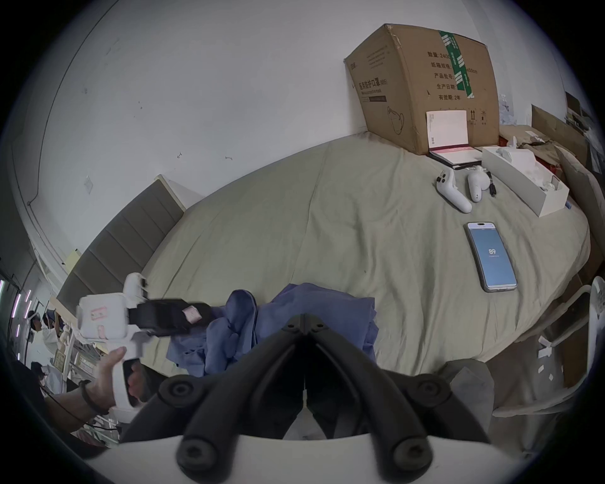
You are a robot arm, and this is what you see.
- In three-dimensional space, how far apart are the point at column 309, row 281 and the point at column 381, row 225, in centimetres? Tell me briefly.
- Just about 18cm.
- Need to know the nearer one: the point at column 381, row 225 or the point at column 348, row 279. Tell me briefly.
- The point at column 348, row 279 is closer.
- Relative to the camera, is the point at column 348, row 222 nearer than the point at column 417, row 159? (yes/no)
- Yes
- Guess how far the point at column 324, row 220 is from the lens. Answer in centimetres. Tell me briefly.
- About 42cm.
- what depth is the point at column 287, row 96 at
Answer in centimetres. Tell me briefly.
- About 83cm from the camera.
